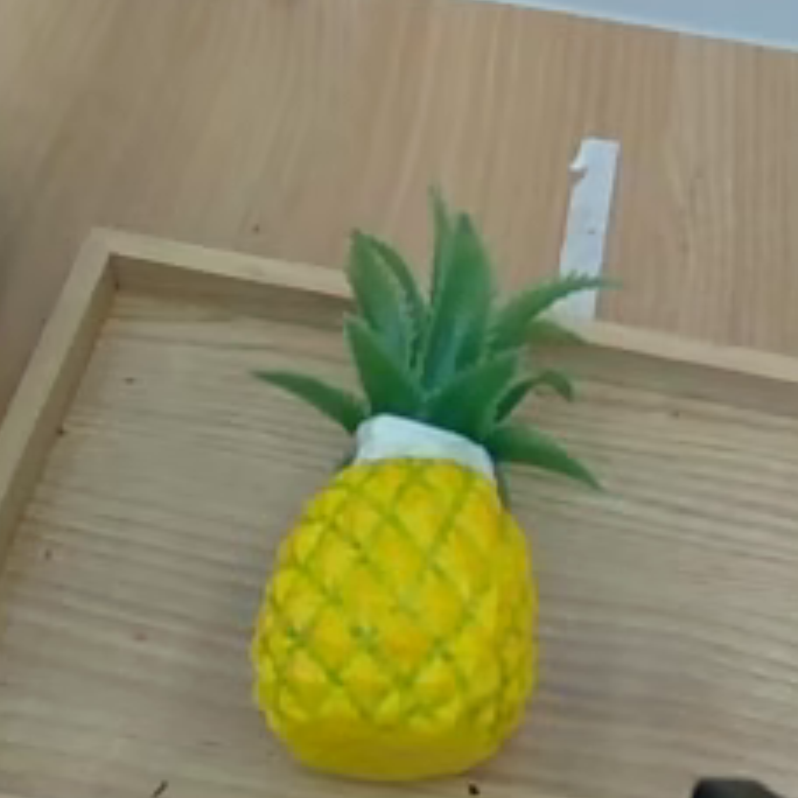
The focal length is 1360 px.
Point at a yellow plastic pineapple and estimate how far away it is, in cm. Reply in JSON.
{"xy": [397, 614], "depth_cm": 25.6}
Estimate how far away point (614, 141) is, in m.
0.422
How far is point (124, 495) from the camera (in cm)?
33.2
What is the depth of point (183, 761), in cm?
29.7
